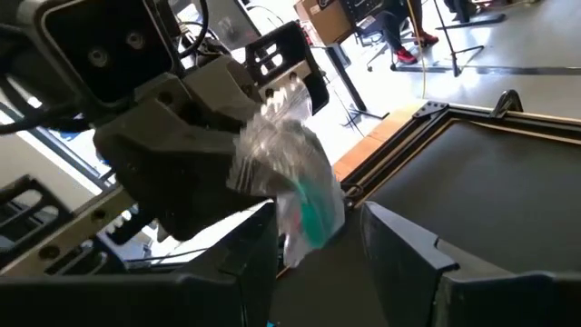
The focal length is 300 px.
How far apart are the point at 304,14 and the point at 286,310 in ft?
6.986

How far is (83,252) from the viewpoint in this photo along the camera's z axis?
0.406 feet

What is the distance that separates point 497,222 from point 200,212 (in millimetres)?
459

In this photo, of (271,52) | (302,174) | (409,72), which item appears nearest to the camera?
(302,174)

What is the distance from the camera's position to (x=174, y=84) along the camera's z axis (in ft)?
0.442

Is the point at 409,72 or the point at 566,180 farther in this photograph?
the point at 409,72

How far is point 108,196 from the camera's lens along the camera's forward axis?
0.124m

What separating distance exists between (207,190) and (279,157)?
0.151ft

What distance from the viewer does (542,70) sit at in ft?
6.247

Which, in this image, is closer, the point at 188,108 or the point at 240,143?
the point at 240,143

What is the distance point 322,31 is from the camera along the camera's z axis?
2.207 m

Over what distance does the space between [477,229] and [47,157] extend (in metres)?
3.241

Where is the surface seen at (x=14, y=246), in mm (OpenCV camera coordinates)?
(-105, 30, 108)

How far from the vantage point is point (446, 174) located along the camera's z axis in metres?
0.552

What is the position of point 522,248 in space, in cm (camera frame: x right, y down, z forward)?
(30.0, 11.1, 38.8)

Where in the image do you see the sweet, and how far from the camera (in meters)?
[290, 177], 0.084 meters

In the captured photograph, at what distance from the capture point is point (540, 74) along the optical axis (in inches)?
74.34

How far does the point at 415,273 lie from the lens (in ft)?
0.225
